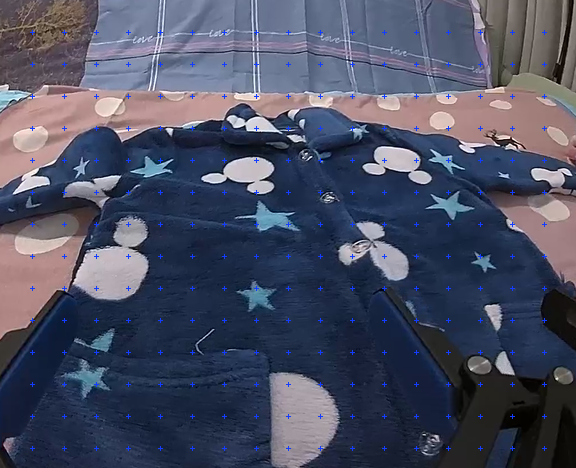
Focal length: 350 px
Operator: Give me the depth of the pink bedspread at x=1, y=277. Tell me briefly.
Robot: About 23 cm.
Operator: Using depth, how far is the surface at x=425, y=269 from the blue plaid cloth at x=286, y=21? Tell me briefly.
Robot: Somewhere around 100 cm.
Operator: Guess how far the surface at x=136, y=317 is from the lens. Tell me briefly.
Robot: Estimated at 21 cm.
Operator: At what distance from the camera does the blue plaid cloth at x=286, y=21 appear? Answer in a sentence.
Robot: I'd say 98 cm.
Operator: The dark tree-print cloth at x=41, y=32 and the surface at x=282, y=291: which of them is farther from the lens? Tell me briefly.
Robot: The dark tree-print cloth at x=41, y=32, by depth.
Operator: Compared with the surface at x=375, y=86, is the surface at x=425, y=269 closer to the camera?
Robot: Yep
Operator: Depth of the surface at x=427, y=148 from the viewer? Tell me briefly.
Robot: 46 cm.
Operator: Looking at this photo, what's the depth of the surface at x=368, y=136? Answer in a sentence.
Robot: It's roughly 49 cm from the lens.
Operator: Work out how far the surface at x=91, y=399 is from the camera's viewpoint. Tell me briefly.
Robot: Depth: 15 cm.
